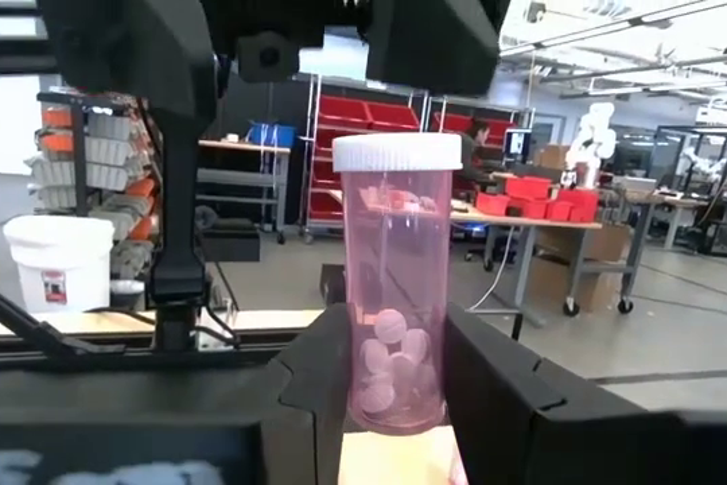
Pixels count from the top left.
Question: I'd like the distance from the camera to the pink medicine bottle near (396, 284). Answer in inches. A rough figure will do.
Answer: 4 inches.

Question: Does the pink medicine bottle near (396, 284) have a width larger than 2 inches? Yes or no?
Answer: no

